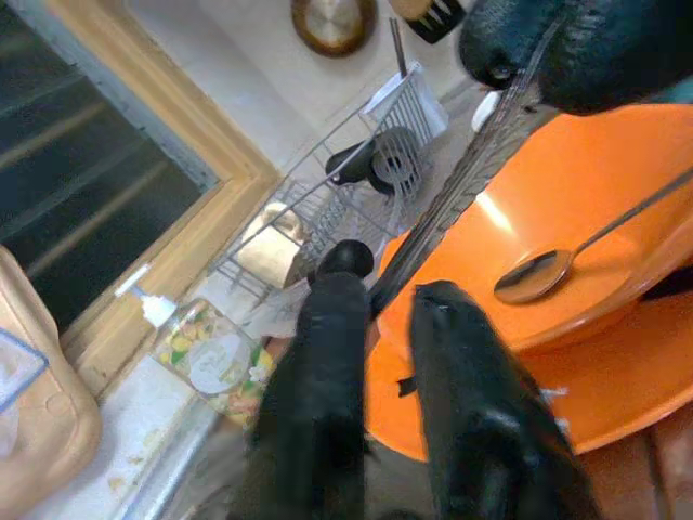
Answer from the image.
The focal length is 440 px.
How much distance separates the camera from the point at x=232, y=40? 80.1 cm
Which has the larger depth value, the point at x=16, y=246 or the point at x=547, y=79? the point at x=16, y=246
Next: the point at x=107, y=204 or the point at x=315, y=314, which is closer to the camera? the point at x=315, y=314
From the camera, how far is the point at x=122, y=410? 46.5 cm
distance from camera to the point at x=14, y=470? 37.8 cm
